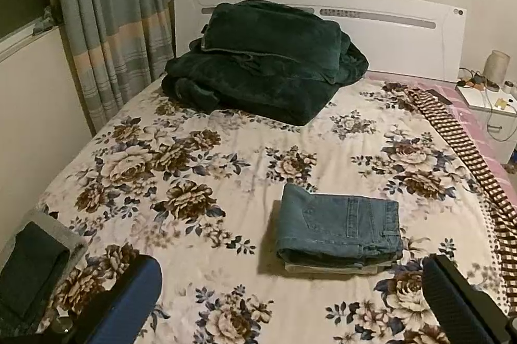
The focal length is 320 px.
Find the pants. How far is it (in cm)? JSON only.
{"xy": [338, 226], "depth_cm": 79.1}
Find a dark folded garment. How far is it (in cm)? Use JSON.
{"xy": [29, 276], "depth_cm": 61.6}
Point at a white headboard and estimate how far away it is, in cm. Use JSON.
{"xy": [392, 39], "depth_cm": 173.8}
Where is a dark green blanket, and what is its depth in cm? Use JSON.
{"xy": [262, 65], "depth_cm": 136.5}
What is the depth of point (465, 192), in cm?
100.5
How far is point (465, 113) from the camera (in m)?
1.48
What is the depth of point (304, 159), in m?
1.15
